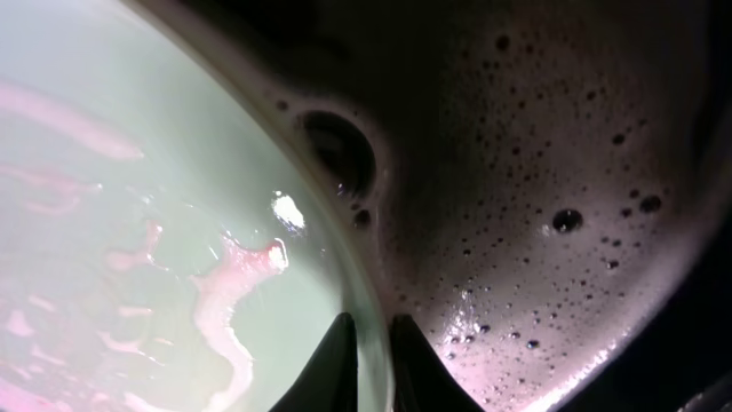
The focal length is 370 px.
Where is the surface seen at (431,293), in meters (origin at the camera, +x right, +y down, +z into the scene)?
(0.017, 0.022, 0.090)

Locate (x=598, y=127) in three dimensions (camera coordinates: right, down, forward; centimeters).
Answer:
(4.4, -1.4, 6.9)

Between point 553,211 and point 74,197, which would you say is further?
point 74,197

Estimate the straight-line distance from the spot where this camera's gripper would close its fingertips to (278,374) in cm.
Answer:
3.6

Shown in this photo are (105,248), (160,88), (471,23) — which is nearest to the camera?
(471,23)

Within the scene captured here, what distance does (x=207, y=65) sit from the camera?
8.0 centimetres

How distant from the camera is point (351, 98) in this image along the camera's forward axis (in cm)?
7.3

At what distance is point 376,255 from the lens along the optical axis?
0.089 metres

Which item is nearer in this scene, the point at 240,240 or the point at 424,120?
the point at 424,120

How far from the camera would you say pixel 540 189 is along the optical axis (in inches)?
2.98

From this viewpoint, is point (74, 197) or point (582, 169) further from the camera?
point (74, 197)

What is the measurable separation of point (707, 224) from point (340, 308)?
0.268ft

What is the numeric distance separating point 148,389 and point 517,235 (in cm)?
12.6

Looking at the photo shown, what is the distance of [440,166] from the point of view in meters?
0.076

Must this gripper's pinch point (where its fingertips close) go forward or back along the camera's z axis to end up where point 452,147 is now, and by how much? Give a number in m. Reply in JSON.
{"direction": "back", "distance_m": 0.020}

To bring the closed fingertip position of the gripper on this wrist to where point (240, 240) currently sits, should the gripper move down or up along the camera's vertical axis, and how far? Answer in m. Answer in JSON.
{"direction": "up", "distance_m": 0.025}

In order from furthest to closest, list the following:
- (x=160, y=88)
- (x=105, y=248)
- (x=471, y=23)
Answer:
(x=105, y=248), (x=160, y=88), (x=471, y=23)

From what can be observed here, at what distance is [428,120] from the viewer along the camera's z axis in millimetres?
72

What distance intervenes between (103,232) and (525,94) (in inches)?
4.40

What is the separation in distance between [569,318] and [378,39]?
0.250ft

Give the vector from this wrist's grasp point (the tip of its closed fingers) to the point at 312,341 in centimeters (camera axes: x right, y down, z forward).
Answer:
(-1.4, 0.5, 1.2)

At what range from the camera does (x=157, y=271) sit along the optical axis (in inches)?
4.17

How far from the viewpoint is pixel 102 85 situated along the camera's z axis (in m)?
0.086

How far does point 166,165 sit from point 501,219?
81mm

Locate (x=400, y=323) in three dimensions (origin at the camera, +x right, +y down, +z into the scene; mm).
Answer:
(9, 27, 84)

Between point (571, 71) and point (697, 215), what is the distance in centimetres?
4.0

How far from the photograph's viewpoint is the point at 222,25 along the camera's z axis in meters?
0.072
